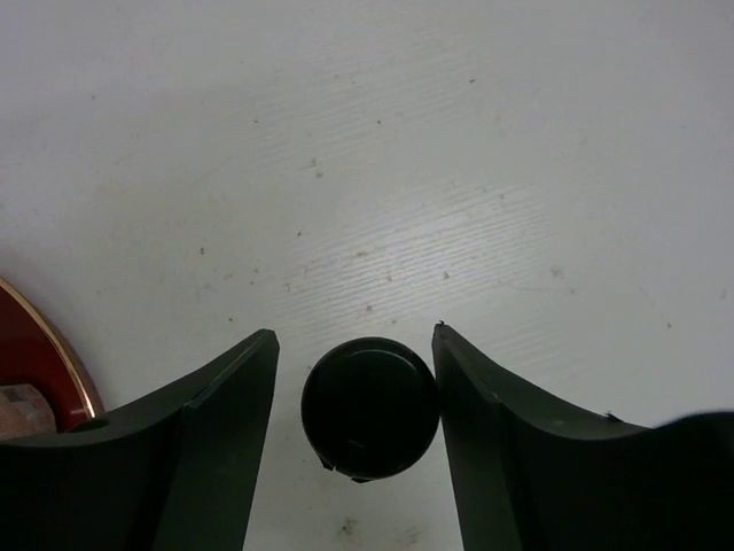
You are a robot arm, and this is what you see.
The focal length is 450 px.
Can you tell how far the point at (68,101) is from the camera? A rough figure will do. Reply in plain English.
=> The z-distance from the camera to the point at (68,101) is 253 millimeters.
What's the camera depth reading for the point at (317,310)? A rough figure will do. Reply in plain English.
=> The camera sees the point at (317,310) at a depth of 239 millimeters.
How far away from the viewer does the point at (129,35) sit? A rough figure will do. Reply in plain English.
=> The camera is separated from the point at (129,35) by 261 millimeters.
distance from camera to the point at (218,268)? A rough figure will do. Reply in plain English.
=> From the lens, the point at (218,268) is about 241 millimeters away.
